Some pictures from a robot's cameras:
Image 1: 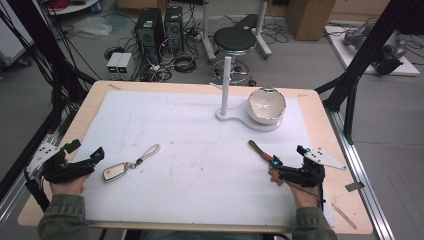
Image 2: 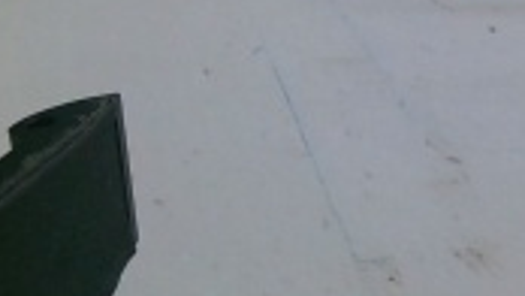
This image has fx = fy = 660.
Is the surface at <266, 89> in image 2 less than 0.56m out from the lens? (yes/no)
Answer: yes
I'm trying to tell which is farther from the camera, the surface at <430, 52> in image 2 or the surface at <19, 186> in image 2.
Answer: surface at <430, 52> in image 2
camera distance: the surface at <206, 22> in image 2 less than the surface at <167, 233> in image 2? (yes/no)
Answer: no
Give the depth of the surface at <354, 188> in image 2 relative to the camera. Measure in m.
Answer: 0.255
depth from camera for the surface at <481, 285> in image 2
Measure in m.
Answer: 0.219
